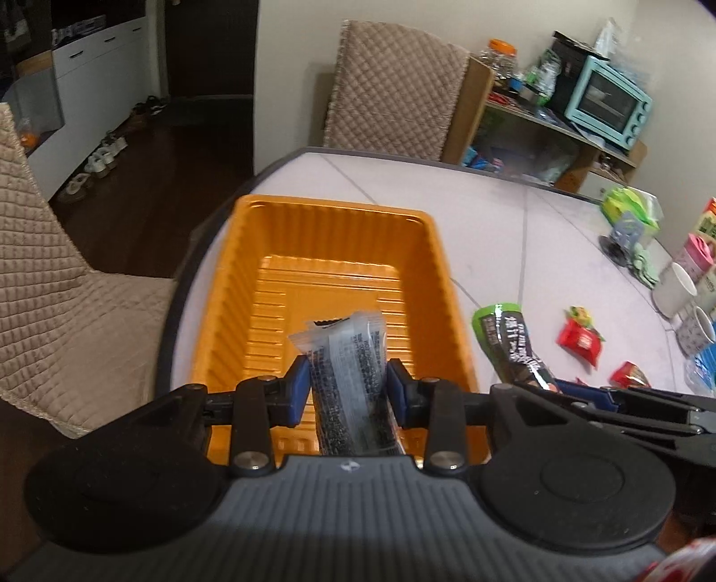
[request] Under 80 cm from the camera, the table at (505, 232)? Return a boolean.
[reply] True
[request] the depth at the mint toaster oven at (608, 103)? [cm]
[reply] 91.1 cm
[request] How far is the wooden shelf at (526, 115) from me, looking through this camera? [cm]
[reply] 89.1 cm
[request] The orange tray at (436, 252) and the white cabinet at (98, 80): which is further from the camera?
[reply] The white cabinet
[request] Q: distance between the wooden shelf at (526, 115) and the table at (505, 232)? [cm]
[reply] 70.1 cm
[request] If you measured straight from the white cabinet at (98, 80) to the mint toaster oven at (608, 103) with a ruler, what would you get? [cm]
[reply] 285.6 cm
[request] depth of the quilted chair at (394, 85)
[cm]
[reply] 98.2 cm
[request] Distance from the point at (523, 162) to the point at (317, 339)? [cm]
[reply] 146.6 cm
